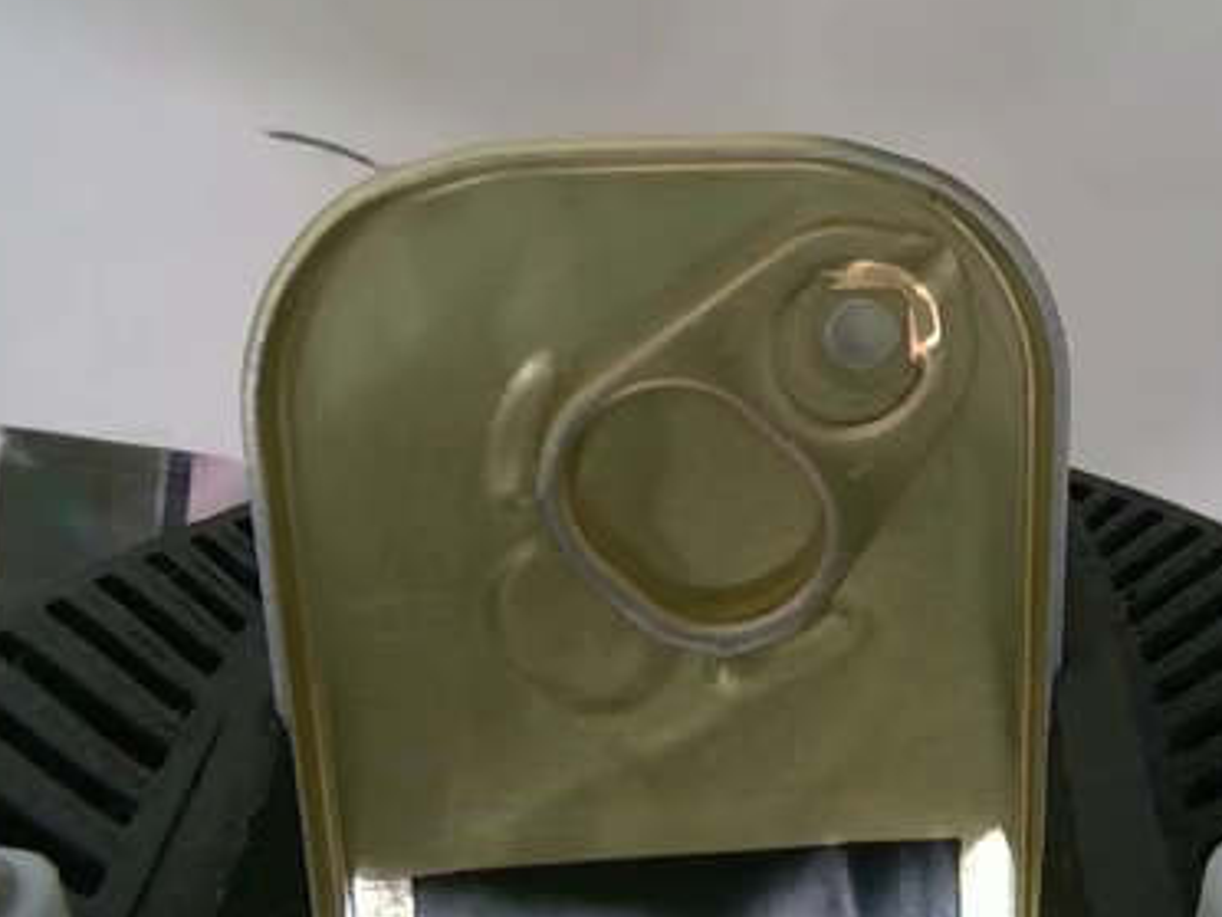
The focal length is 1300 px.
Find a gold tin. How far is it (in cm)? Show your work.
Pixel: (658, 445)
Edge pixels: (280, 673), (1049, 673)
Size in the image = 1049 - 280 = 769 px
Physical size ≈ 5.2 cm
Depth = focal length · physical size / size in the image = 1300 · 5.2 / 769 = 8.8 cm
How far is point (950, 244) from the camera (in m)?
0.084
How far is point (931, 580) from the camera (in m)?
0.088
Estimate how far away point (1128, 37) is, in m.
0.219
